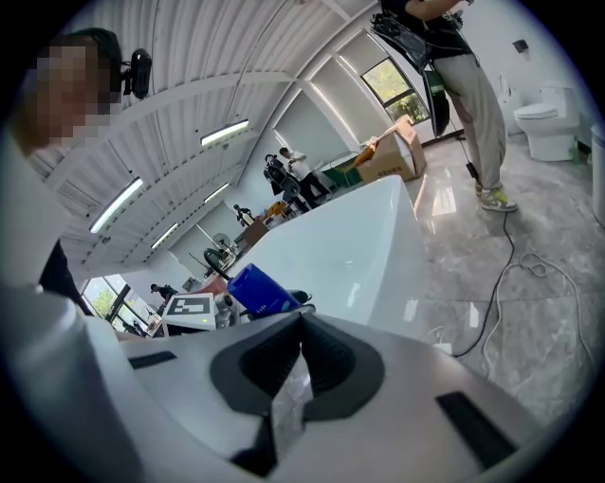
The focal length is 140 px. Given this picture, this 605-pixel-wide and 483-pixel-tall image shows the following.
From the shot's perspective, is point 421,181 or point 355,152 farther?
point 355,152

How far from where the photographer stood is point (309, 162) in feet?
12.765

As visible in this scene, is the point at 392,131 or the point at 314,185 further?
the point at 314,185

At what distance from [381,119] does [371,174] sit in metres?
1.702

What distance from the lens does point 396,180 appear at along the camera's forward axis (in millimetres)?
501

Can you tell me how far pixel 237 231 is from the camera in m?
5.530

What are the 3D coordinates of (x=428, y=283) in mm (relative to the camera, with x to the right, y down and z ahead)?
(705, 236, 629)

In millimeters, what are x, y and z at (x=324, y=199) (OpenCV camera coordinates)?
(559, -1063, 3492)

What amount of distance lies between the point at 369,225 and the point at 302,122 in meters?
3.818

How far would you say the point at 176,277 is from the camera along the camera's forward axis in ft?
14.414

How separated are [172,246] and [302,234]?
5865 millimetres

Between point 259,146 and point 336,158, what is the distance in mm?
2602

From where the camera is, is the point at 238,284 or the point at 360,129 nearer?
the point at 238,284

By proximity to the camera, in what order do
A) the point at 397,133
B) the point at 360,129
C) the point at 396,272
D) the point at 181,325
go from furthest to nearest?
the point at 360,129, the point at 397,133, the point at 396,272, the point at 181,325

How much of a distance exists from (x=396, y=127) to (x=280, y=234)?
1.827m

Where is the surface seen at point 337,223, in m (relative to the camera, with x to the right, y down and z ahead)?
(0.226, -0.115, 0.913)

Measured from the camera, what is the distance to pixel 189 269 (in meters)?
4.653

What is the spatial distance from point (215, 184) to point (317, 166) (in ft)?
12.223

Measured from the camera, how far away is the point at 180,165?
7.995 ft

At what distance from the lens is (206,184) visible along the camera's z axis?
4111mm

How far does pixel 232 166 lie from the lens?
4.586 metres

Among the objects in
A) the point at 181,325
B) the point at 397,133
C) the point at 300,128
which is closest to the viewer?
the point at 181,325

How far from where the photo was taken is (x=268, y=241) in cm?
160.0
